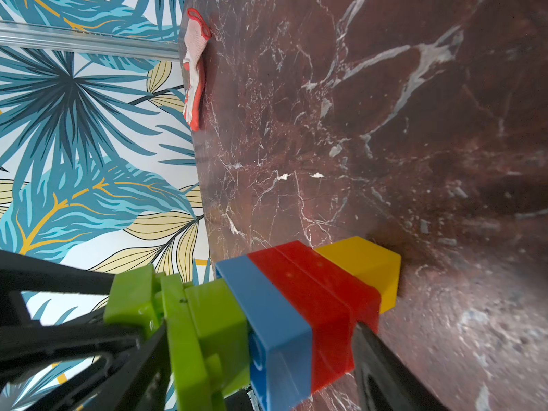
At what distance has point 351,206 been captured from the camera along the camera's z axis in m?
0.169

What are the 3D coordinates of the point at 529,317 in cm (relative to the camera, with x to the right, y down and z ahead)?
(10.3, 4.2, 10.0)

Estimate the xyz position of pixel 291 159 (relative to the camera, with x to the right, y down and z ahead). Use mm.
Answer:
(17, -41, 224)

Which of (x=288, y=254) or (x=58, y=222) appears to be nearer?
(x=288, y=254)

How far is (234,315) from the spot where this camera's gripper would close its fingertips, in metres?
0.014

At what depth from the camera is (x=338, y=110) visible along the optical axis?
16.6 cm

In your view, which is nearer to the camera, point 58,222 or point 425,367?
point 425,367

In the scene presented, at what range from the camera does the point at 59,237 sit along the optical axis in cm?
51.7

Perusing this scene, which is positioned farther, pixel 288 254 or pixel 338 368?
pixel 288 254

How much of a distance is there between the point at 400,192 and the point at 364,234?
0.038 meters

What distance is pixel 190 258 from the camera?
66.1cm

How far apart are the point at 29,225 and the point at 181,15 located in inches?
22.91

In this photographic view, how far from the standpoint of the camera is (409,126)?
12.7 centimetres

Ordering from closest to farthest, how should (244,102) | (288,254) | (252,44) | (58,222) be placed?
(288,254) < (252,44) < (244,102) < (58,222)

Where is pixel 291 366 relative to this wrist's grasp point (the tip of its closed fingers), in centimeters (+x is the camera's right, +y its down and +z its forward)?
(1.1, 0.7, -0.8)

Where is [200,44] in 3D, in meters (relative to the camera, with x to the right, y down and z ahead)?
(-0.122, -0.248, 0.371)

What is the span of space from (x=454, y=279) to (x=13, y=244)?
2.481 ft

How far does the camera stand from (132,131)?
606mm

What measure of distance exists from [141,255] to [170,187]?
187 millimetres

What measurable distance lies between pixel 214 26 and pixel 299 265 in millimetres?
373

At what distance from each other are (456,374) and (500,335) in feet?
0.112

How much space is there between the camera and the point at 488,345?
0.113 meters

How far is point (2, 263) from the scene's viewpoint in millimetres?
103

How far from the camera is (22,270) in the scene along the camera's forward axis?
105 mm

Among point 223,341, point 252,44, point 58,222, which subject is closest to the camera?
point 223,341

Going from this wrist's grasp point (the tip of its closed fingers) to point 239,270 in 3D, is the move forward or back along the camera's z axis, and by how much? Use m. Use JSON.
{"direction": "forward", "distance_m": 0.023}

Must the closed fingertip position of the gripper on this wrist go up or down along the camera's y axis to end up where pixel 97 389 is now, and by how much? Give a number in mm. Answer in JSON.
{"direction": "down", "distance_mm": 25}
